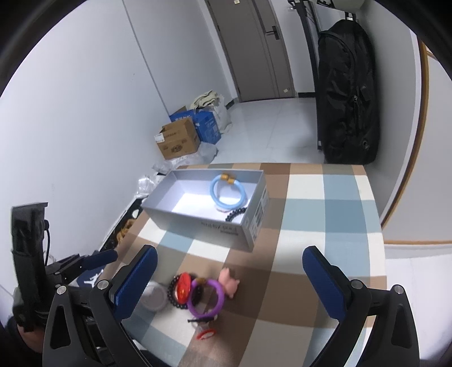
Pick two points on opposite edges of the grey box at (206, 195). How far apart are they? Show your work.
Actual size ≈ 11.3 cm
Endpoints: (196, 238), (213, 169)
Size in the image = √((213 - 196)² + (238 - 169)²) = 71 px
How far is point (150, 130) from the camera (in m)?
1.125
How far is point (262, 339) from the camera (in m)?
0.134
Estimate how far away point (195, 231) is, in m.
0.237
